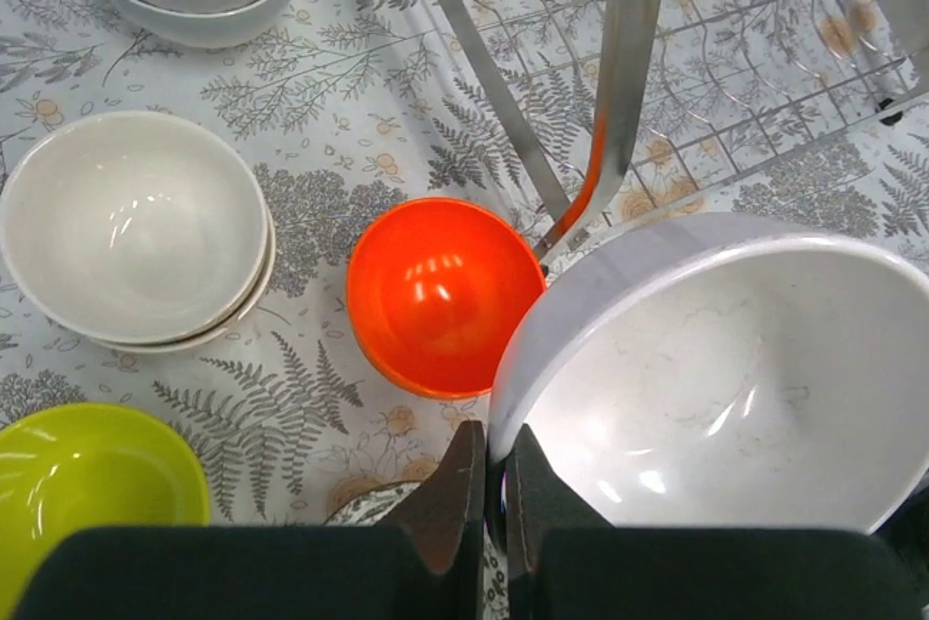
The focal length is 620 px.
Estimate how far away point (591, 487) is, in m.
0.181
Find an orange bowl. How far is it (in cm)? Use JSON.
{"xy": [447, 282], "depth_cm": 35.5}
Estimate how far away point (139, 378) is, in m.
0.355
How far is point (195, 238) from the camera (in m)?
0.344
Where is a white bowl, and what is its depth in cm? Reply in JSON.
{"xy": [130, 206], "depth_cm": 32.6}
